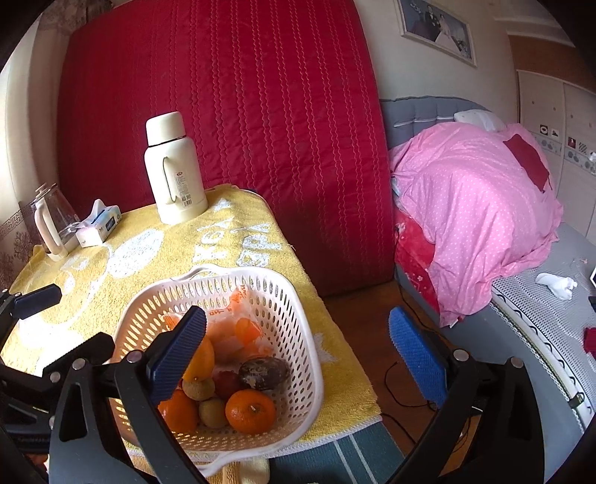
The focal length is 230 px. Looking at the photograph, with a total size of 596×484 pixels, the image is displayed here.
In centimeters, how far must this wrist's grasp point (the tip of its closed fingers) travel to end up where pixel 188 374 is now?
9.8

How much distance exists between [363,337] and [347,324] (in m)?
0.110

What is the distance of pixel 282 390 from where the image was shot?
0.567ft

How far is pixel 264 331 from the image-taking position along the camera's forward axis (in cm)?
23.0

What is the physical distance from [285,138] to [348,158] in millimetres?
309

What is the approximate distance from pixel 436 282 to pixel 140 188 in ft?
4.565

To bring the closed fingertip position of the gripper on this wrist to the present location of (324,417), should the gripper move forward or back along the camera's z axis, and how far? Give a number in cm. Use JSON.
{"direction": "forward", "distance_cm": 2.7}

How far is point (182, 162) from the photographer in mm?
420

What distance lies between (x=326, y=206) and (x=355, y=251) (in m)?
0.286

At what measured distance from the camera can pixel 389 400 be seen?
2.293 feet

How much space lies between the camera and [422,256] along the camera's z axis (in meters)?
0.973

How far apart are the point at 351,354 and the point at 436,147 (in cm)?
129.7

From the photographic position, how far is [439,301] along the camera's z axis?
2.732 feet

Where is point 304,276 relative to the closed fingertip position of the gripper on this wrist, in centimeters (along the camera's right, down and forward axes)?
(1.1, 0.8, 18.7)

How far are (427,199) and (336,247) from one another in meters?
0.518

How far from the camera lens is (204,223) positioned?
0.453m

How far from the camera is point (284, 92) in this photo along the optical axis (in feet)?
2.869

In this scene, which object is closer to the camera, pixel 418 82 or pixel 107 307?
pixel 107 307

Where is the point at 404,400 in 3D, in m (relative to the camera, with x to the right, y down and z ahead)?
(0.436, 0.625, 0.681)

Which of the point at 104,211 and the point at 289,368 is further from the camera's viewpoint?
the point at 104,211

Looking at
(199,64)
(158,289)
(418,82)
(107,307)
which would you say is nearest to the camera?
(158,289)

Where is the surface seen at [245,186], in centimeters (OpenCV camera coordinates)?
(-21.8, -25.4, 96.8)

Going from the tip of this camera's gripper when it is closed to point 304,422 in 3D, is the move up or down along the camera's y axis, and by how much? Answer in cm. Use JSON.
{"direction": "down", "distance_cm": 6.3}

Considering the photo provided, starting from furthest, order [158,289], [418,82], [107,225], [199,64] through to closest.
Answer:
[418,82]
[199,64]
[107,225]
[158,289]

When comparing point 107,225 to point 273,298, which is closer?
point 273,298

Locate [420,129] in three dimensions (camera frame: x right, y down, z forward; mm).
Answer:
(844, -773, 1231)

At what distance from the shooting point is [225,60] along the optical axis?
2.514ft
